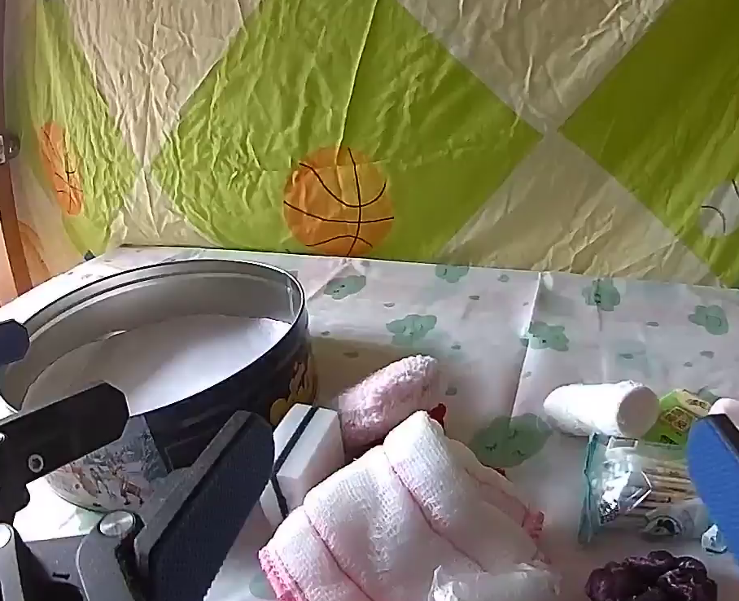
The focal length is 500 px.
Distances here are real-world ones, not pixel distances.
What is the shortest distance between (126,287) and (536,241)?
1.488 ft

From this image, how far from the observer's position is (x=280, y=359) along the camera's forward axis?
0.31 meters

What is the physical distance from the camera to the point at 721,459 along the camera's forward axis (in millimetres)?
80

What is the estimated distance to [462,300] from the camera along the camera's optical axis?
51.3 cm

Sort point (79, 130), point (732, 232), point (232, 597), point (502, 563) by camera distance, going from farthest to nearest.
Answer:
point (79, 130) > point (732, 232) > point (232, 597) > point (502, 563)

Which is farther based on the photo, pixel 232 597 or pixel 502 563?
pixel 232 597

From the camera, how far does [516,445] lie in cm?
30.0

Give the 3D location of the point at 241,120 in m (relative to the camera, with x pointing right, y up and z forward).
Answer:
(-0.170, 0.221, 0.590)

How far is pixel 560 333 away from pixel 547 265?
0.527ft

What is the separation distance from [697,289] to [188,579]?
1.839ft

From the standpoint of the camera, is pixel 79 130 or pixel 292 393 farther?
pixel 79 130

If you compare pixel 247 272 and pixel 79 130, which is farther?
pixel 79 130

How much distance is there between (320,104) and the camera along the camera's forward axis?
0.55 meters

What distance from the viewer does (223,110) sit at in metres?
0.59

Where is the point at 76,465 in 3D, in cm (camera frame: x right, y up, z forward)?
(-18.0, -9.7, 25.0)

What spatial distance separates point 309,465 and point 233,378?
7.4 cm

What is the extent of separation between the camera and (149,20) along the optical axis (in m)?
0.58

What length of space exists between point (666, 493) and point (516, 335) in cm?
24.2

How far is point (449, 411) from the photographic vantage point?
13.53 inches

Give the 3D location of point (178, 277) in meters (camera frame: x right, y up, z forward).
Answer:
(-0.196, 0.021, 0.482)

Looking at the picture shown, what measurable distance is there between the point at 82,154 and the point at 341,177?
0.49 m

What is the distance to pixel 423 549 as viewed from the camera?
19.1 cm

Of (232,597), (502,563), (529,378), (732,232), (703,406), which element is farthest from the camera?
(732,232)
